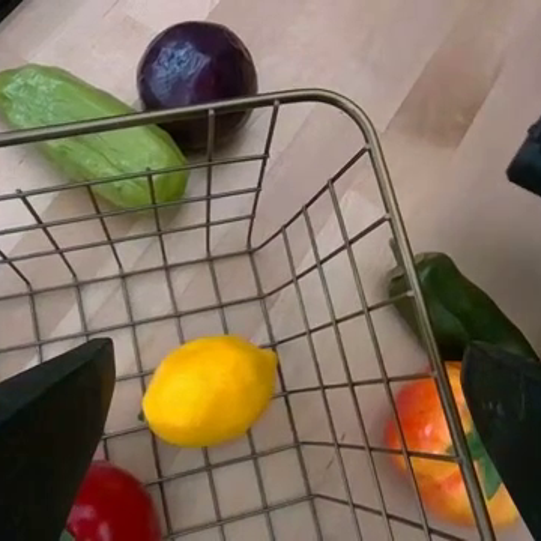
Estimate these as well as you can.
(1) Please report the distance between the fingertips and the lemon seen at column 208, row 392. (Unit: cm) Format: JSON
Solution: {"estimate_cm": 13.1}
